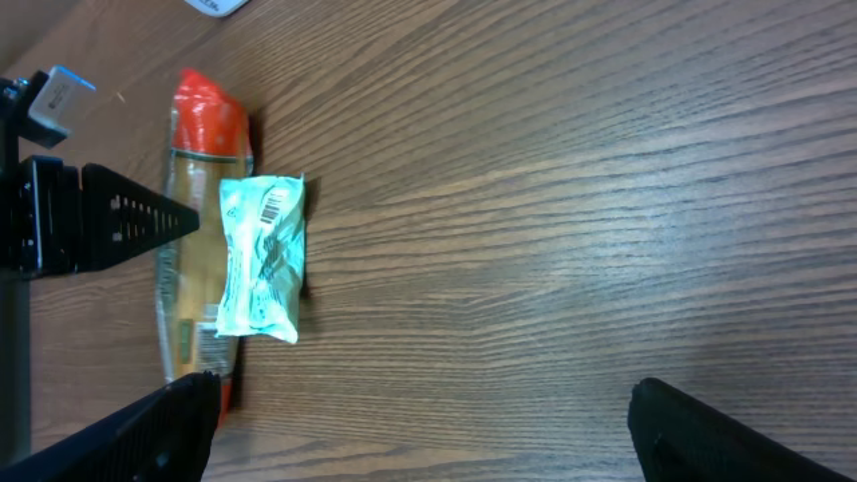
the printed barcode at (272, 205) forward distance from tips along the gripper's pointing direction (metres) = 0.223
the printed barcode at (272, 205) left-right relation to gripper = left
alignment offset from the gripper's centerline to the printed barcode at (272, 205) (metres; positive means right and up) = (-0.112, -0.037)
